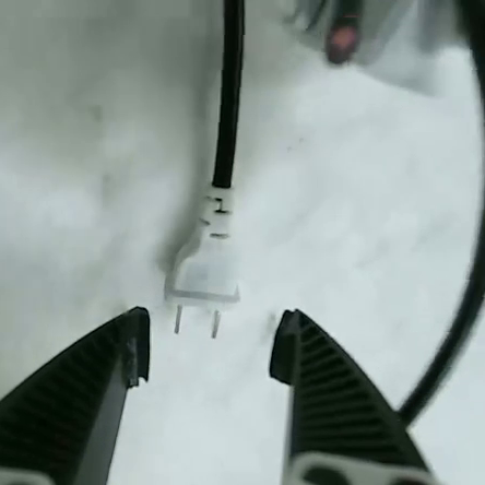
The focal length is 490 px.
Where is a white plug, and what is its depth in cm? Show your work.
Pixel: (202, 281)
Edge pixels: (175, 264), (235, 260)
Span in the image = √((235 - 175)² + (264 - 260)²) = 60 px
Physical span ≈ 1.9 cm
Depth = focal length · physical span / span in the image = 490 · 1.9 / 60 = 15.5 cm
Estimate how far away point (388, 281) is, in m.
0.16
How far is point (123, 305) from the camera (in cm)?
17.1
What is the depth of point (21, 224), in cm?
15.8
